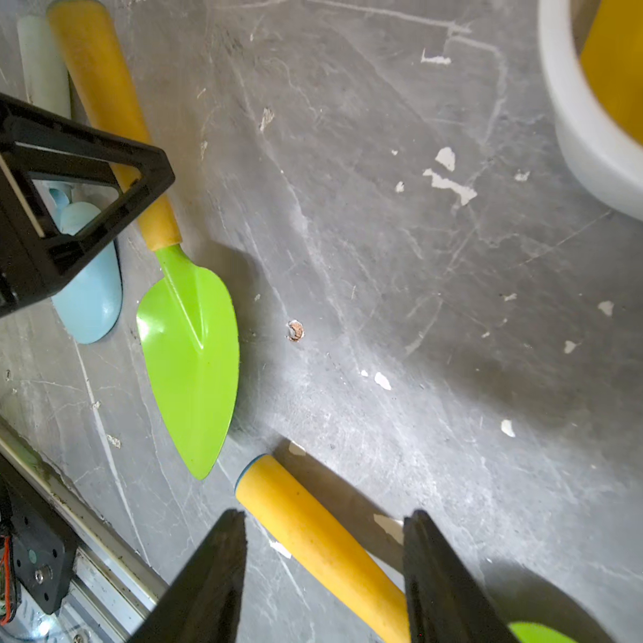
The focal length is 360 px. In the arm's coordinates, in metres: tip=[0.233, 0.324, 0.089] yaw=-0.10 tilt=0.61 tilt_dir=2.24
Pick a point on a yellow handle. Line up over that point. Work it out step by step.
Yellow handle: at (273, 496)
Where the gripper would land: (396, 433)
Gap right in the picture ≈ -0.051 m
Gap up in the picture ≈ -0.029 m
Picture right, in the arm's axes = (cos(yaw), sin(yaw)) = (cos(-0.10), sin(-0.10)) = (0.995, -0.100)
Picture up, in the arm's axes = (-sin(yaw), cos(yaw)) = (0.100, 0.995)
Move = gap right · picture right + gap up · picture up = -0.051 · (0.995, -0.100) + (-0.029) · (0.100, 0.995) = (-0.054, -0.024) m
Goal = tip + move = (0.233, 0.324) + (-0.054, -0.024) = (0.179, 0.300) m
Length of the move = √((-0.054)² + (-0.024)²) = 0.059 m
Lined up to begin with (within 0.02 m)? 0.059 ≥ 0.02, so no
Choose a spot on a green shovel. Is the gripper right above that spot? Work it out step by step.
Green shovel: at (184, 315)
Where the gripper would land: (396, 433)
Gap right in the picture ≈ -0.105 m
Gap up in the picture ≈ 0.050 m
Picture right, in the arm's axes = (cos(yaw), sin(yaw)) = (cos(-0.10), sin(-0.10)) = (0.995, -0.100)
Picture up, in the arm's axes = (-sin(yaw), cos(yaw)) = (0.100, 0.995)
Move = gap right · picture right + gap up · picture up = -0.105 · (0.995, -0.100) + 0.050 · (0.100, 0.995) = (-0.099, 0.060) m
Goal = tip + move = (0.233, 0.324) + (-0.099, 0.060) = (0.134, 0.384) m
Length of the move = √((-0.099)² + 0.060²) = 0.116 m
Lined up (within 0.02 m)? 0.116 ≥ 0.02, so no
